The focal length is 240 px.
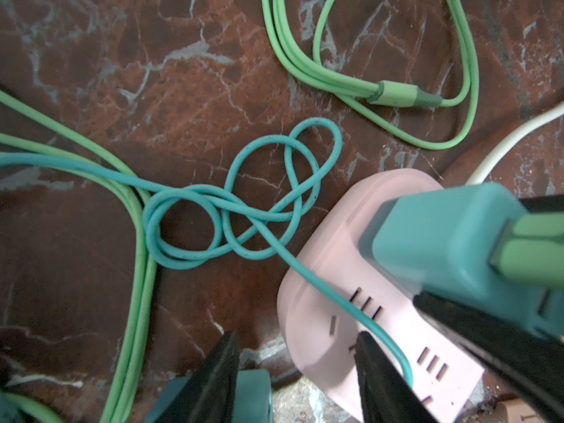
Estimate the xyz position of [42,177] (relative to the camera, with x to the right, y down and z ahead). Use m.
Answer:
(-0.100, -0.014, 0.107)

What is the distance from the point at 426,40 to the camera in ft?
0.44

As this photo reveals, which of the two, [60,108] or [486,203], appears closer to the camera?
[486,203]

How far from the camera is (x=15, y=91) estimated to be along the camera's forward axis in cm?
10.5

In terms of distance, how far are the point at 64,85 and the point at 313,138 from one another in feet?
0.37

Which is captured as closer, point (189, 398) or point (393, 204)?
point (189, 398)

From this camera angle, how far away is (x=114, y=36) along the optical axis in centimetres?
11.0

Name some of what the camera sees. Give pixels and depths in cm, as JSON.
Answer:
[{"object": "teal plug", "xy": [447, 241], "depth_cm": 6.0}]

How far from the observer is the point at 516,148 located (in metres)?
0.14

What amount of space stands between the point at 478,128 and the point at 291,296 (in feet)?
0.49

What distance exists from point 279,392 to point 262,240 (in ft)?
0.24

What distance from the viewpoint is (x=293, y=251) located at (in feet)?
0.40

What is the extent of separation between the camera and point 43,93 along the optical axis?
4.20 inches

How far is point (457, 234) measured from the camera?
5.9 cm

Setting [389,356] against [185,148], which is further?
[185,148]

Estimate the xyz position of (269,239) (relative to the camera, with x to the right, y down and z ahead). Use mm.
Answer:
(-5, 11, 101)

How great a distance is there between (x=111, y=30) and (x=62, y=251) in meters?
0.09

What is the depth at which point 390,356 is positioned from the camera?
0.311ft
